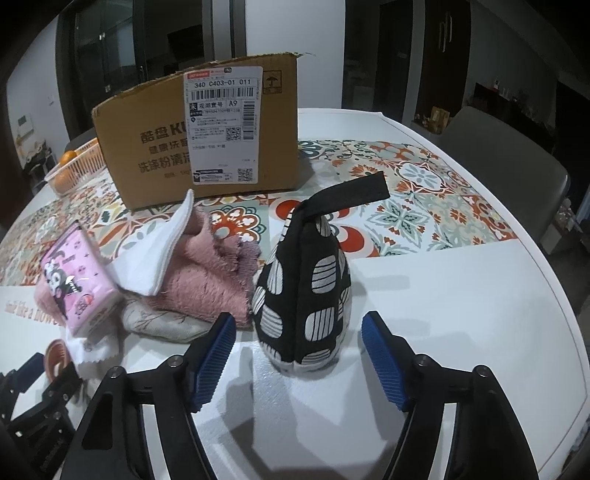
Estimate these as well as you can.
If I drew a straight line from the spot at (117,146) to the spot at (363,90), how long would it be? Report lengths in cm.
approximately 357.1 cm

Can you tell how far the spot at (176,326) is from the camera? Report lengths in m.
approximately 0.120 m

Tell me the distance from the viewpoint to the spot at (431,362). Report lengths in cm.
approximately 6.7 cm

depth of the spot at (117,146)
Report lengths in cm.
approximately 16.7 cm

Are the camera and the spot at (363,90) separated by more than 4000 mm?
no

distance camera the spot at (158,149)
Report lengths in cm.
approximately 18.4 cm

